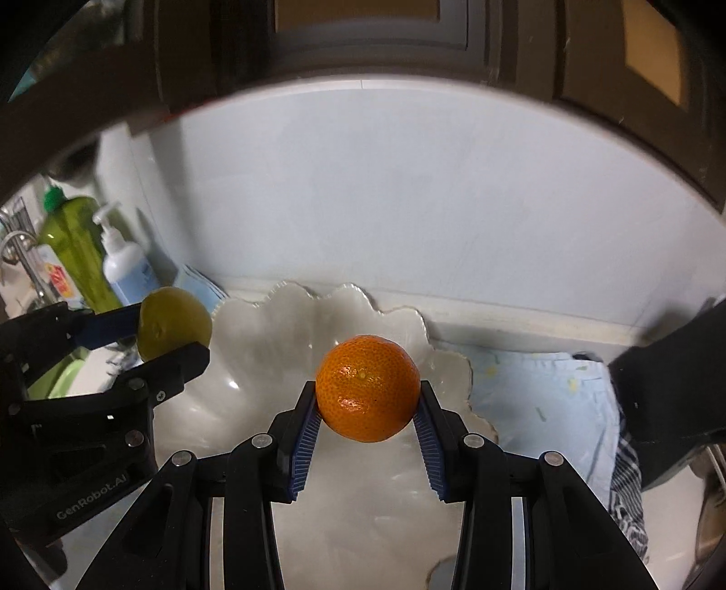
(1) Compute the depth of the light blue cloth at <545, 390> in camera coordinates. Report lengths in centimeters. No need to be exact.
Solution: 23 centimetres
(2) Can you see whether the green fruit at <175, 327> or the spot at <238, 263> is farther from the camera?
Solution: The spot at <238, 263>
(3) Can you tell me whether the spot at <583, 169> or the spot at <259, 246> is closer to the camera?
Solution: The spot at <583, 169>
(4) Determine the distance from the light blue cloth at <545, 390> to the green fruit at <175, 327>. Report lengths in centimeters. No need to be exact.
Solution: 30 centimetres
(5) What distance is the spot at <365, 157> from the camera at in centimeters? No need to be exact.
Solution: 18 centimetres
(6) Tell which is farther away: the spot at <297, 410> or the spot at <223, 395>.
Solution: The spot at <223, 395>
(7) how far away is the spot at <328, 478> from the camera in this shot
Report lengths in centimeters. No need to be exact.
Solution: 19 centimetres
(8) I need the actual distance from the spot at <583, 169> to the spot at <223, 395>, not the on-screen one. Report lengths in centimeters. No need to be exact.
Solution: 36 centimetres
